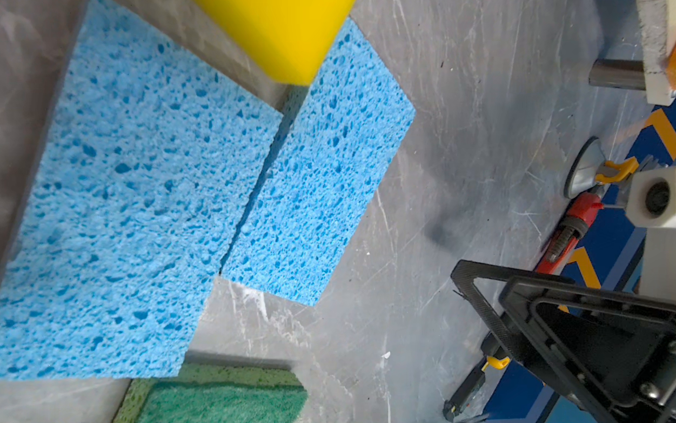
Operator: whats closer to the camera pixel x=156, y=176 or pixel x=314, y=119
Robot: Pixel x=156, y=176
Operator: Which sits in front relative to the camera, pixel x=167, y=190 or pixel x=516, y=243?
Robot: Pixel x=167, y=190
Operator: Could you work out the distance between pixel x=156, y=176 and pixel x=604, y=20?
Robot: 0.451 metres
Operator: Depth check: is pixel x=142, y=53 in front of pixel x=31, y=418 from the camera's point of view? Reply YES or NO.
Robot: YES
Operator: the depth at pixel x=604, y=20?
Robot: 0.409 metres
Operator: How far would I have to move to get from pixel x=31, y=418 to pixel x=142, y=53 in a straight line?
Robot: 0.145 metres
